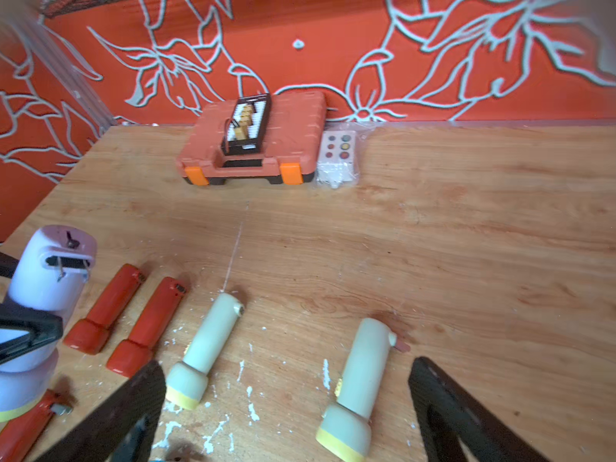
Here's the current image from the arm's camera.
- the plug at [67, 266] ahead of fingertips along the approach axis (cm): 9
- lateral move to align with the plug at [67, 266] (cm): left 16
